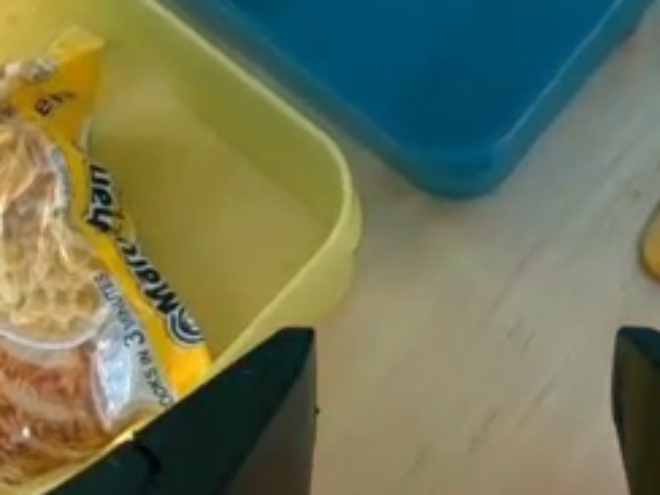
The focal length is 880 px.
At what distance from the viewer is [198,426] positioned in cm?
7.9

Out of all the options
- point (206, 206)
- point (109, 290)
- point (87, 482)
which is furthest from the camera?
point (206, 206)

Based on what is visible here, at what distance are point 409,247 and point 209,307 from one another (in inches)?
2.46

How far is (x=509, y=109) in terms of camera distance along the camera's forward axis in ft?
0.86

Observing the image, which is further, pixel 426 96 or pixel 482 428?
pixel 426 96

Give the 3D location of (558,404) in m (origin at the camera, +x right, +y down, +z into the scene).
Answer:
(0.064, 0.043, 0.241)

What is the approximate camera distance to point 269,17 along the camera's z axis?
28.6cm

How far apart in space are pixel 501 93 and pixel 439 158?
0.237 feet

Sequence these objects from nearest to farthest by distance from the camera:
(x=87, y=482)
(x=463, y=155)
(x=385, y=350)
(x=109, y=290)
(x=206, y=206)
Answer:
1. (x=87, y=482)
2. (x=463, y=155)
3. (x=109, y=290)
4. (x=385, y=350)
5. (x=206, y=206)

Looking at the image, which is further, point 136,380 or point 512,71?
point 512,71

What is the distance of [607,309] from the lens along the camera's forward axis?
0.802 feet

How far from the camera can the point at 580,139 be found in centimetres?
25.8

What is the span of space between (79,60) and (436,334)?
0.13 metres

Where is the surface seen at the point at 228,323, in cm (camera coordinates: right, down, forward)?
(-3.0, 2.2, 26.4)

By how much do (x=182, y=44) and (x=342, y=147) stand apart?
64mm

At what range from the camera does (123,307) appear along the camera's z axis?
0.737ft

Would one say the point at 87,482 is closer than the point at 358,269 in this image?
Yes

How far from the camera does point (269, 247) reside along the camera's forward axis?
267 millimetres

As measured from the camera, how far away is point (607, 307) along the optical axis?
0.803ft

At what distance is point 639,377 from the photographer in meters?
0.10

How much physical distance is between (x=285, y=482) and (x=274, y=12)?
22.3 cm

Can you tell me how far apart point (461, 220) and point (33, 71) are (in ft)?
0.42

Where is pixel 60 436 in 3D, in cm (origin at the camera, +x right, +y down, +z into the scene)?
(-6.5, 4.6, 22.0)
